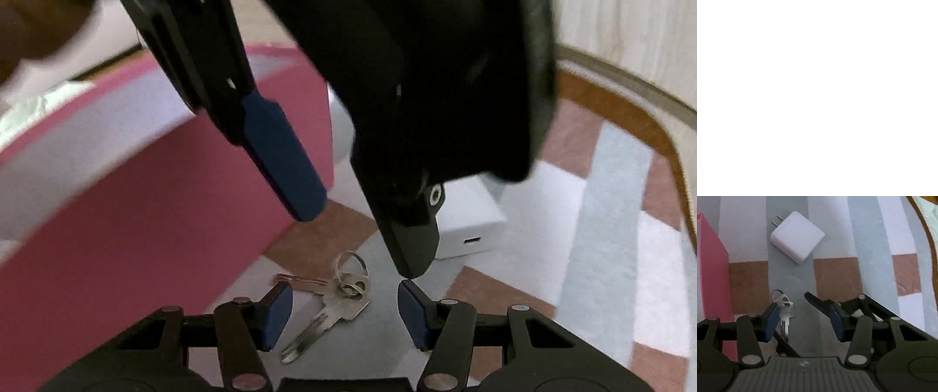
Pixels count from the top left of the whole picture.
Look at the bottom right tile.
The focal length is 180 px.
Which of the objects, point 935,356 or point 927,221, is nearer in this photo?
point 935,356

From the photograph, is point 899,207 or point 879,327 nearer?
point 879,327

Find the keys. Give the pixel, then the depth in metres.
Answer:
[784,307], 0.234 metres

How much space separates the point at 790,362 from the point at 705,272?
10.9cm

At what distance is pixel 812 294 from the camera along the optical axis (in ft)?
0.811

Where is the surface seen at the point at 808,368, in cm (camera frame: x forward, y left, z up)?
(6.1, 0.3, -2.7)

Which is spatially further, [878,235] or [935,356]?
[878,235]

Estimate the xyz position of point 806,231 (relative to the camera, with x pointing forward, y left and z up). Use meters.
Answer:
(0.227, 0.014, 0.081)

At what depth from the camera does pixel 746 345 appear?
7.2 centimetres

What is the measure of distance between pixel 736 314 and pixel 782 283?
2.91 inches

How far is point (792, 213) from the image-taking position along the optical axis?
0.225 m

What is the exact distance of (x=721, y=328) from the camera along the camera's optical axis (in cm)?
8.5

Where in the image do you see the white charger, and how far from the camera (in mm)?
(797, 240), 224 mm

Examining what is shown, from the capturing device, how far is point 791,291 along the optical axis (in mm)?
241

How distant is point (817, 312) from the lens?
247 millimetres

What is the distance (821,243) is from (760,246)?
0.290ft

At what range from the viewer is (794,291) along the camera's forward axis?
9.52 inches

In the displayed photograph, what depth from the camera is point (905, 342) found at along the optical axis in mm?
73

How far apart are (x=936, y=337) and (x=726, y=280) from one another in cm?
36.8

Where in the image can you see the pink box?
[714,266]
